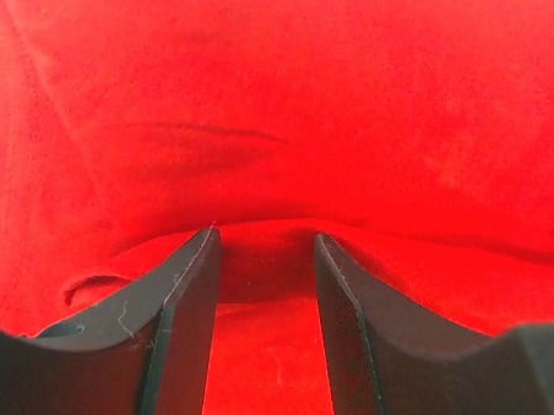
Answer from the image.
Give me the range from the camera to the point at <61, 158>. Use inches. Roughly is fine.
6 inches
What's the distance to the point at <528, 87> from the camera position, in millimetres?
131 millimetres
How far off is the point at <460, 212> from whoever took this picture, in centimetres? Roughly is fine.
15 centimetres
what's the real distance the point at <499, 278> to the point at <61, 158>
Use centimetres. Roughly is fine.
15 centimetres
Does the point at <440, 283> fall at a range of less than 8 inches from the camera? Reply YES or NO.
YES
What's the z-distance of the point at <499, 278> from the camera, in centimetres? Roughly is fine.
15 centimetres
